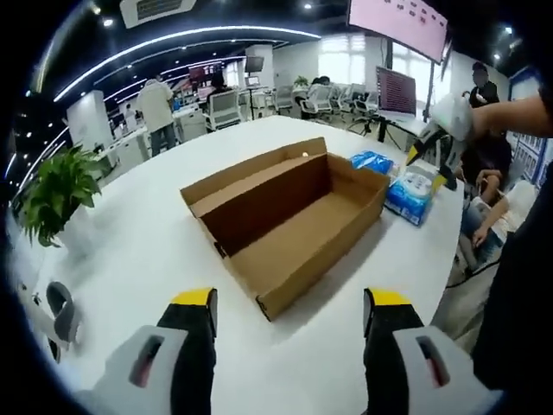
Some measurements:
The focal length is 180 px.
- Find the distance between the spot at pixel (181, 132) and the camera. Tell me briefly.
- Maybe 2.417 meters.
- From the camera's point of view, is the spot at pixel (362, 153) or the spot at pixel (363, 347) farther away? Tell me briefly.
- The spot at pixel (362, 153) is further away.
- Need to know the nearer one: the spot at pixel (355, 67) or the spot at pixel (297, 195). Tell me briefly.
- The spot at pixel (297, 195) sits closer.
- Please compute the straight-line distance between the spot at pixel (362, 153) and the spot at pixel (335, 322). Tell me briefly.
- My estimate is 0.404 meters.
